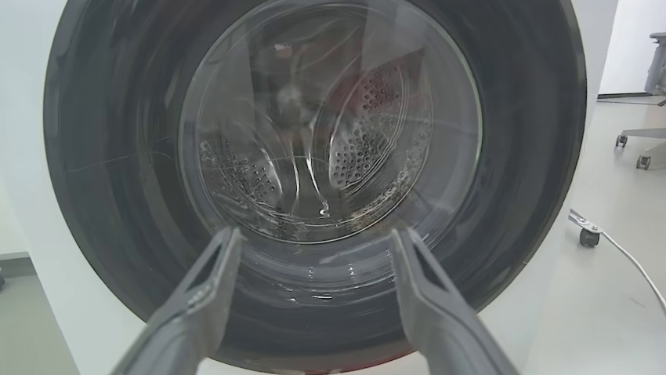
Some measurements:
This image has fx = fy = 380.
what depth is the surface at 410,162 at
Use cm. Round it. 43 cm
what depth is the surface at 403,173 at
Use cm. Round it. 44 cm
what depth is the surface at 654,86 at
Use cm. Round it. 194 cm
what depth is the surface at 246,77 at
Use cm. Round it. 34 cm
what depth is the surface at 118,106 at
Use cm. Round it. 29 cm
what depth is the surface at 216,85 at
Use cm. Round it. 33 cm
